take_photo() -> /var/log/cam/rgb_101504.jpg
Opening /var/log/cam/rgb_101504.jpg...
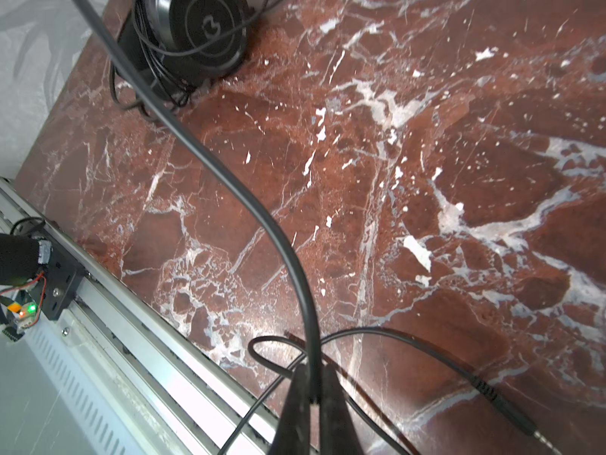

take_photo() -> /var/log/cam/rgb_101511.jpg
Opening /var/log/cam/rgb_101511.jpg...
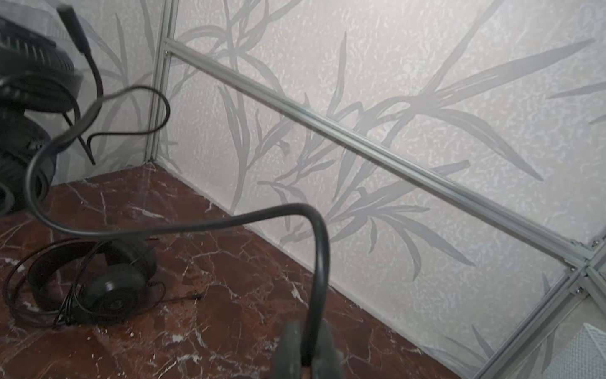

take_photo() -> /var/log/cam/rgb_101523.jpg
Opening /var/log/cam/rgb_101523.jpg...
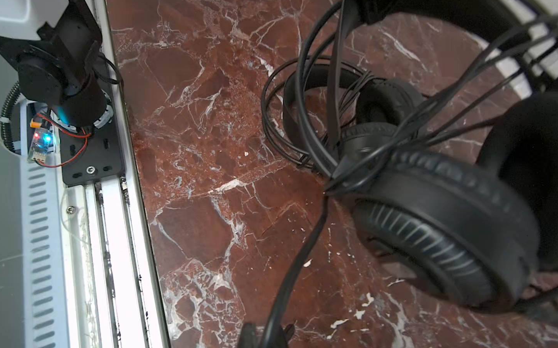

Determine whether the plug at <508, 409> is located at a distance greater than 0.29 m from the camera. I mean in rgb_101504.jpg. Nope.
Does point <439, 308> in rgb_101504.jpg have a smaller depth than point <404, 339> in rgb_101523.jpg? Yep.
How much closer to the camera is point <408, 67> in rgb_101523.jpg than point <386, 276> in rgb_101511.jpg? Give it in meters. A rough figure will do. 0.26 m.
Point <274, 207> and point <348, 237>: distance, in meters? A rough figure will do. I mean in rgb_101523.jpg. About 0.11 m.
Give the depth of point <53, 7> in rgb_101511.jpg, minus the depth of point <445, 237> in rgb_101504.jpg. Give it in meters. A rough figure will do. 0.46 m.
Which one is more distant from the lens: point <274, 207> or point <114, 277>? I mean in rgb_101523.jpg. Point <274, 207>.
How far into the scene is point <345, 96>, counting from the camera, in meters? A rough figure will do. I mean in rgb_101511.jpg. About 0.71 m.
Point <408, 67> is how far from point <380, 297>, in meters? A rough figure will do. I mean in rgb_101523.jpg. About 0.40 m.
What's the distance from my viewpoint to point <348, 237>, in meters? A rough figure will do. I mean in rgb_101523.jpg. About 0.36 m.
